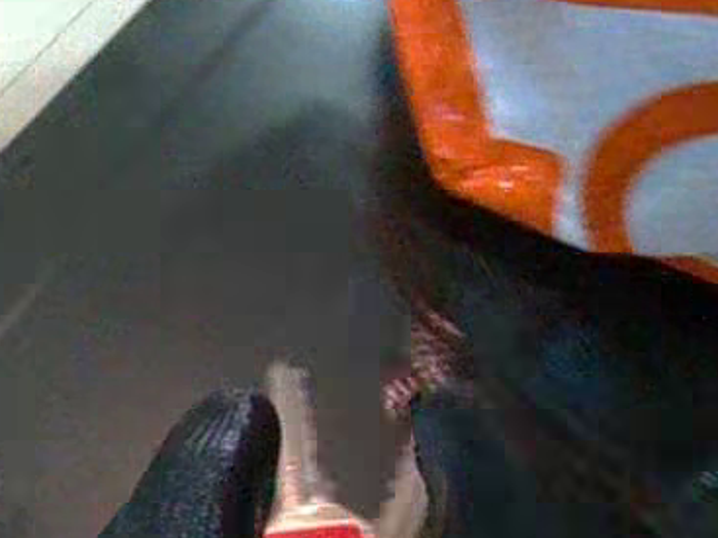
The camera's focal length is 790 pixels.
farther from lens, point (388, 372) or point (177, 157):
point (177, 157)
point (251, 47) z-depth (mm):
214
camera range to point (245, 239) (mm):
181
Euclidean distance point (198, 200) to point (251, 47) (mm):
49
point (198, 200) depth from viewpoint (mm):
189
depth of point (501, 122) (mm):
146
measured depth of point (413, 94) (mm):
155
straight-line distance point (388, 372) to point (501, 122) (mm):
51
